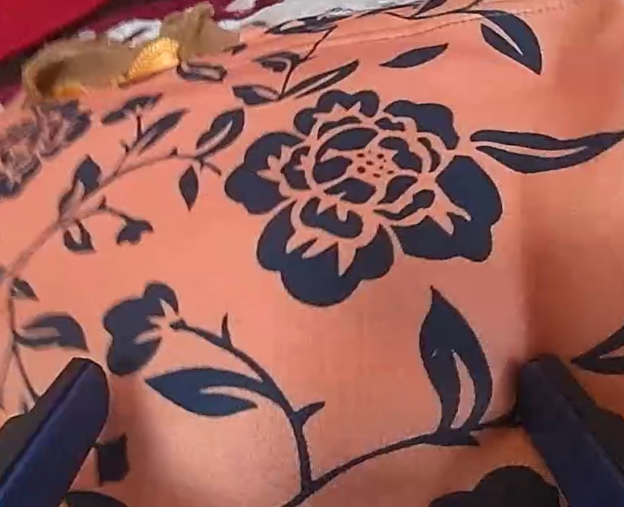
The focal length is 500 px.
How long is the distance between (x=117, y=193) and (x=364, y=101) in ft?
0.29

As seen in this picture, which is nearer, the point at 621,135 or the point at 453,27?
the point at 621,135

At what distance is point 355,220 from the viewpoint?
12.5 cm

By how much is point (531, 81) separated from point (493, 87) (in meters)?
0.01

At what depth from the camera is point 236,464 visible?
0.10 m

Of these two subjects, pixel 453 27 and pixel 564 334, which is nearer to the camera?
pixel 564 334

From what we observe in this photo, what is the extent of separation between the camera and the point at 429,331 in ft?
0.34

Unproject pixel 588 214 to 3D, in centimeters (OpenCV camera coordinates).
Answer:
(6.8, -0.8, 10.8)

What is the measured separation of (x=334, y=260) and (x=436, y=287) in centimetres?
2.6

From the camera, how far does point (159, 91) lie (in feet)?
0.64

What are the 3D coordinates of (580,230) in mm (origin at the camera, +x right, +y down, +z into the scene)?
(64, -5, 107)

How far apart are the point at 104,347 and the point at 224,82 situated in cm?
11.1

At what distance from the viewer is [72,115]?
0.687 feet

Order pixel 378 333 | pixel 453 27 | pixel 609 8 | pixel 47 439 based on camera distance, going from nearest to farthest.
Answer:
1. pixel 47 439
2. pixel 378 333
3. pixel 609 8
4. pixel 453 27

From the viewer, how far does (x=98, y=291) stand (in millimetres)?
137

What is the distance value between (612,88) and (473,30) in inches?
2.28

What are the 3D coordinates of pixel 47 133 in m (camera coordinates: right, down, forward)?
(-0.126, -0.055, 0.207)

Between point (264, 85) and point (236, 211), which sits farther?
point (264, 85)

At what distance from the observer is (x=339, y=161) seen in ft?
0.46

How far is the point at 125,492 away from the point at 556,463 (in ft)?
0.32

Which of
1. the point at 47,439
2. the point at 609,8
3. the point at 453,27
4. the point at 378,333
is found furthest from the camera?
the point at 453,27

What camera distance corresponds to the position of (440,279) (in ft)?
0.36

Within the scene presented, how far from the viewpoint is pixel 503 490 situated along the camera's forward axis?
0.295ft
